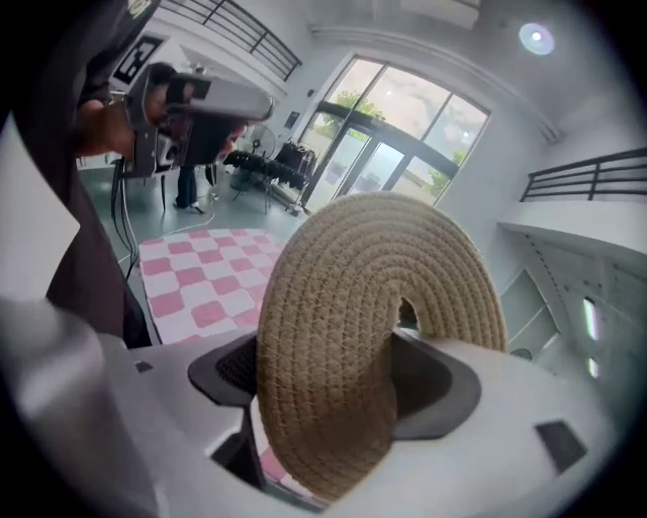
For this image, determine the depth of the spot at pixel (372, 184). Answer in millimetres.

3052 millimetres

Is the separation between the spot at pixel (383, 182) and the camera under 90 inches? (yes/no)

No

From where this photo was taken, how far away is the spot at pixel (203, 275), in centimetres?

38.0 centimetres

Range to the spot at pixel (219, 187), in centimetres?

269.4 centimetres

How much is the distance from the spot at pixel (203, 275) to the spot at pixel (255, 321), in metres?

0.210 metres

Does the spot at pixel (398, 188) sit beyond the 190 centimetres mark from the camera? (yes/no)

Yes

